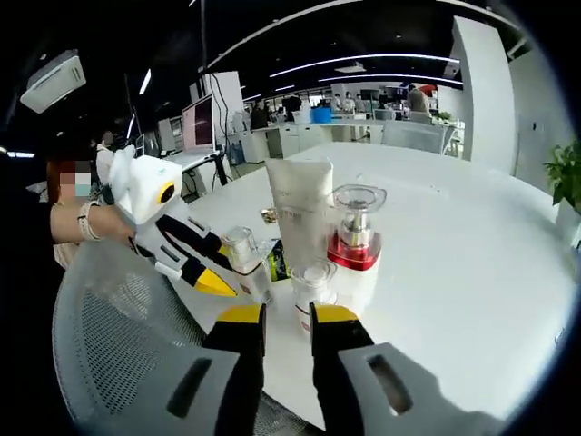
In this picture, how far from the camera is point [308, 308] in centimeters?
13.4 centimeters.
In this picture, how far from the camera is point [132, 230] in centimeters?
15.7 centimeters.
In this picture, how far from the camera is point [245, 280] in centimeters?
19.0 centimeters.
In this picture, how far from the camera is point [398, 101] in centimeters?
341.9 centimeters.
